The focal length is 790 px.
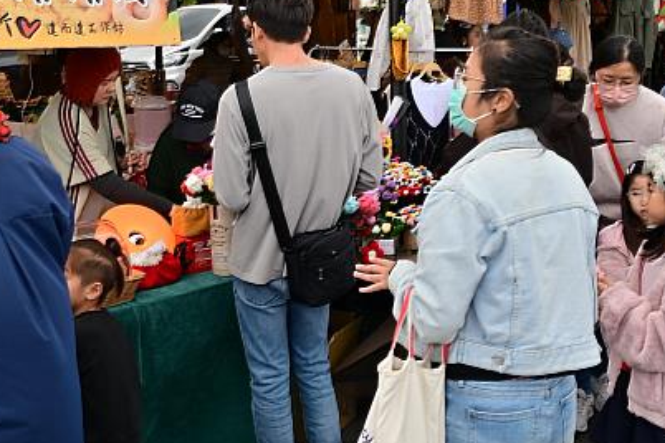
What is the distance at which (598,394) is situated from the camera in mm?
3713

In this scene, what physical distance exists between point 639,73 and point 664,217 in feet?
3.75

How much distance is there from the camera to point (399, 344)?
6.46 ft

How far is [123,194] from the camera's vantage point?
131 inches

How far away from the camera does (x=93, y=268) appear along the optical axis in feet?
7.72

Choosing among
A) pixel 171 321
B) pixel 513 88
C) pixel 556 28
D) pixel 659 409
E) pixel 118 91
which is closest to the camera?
pixel 513 88

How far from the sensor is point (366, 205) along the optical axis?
9.99ft

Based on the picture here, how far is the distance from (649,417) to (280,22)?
5.69 feet

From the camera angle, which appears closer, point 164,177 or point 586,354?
point 586,354

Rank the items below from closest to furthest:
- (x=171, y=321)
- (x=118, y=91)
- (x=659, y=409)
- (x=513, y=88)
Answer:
(x=513, y=88)
(x=659, y=409)
(x=171, y=321)
(x=118, y=91)

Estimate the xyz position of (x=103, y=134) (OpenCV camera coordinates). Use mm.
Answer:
(-1030, -393, 3517)

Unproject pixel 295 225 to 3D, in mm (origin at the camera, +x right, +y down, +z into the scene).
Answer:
(-128, 10, 2708)

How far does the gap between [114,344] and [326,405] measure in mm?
955

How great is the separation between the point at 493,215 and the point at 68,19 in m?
1.82

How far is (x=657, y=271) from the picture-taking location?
2540mm

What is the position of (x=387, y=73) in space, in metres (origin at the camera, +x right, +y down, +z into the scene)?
(0.33, -0.88, 4.64)

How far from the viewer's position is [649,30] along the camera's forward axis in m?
6.72

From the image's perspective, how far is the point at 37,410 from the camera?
164cm

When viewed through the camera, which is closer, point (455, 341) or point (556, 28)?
point (455, 341)

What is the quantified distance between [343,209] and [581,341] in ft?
3.90

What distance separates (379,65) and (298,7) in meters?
1.77

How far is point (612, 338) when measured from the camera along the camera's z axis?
2580 mm

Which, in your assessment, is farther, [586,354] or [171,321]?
[171,321]
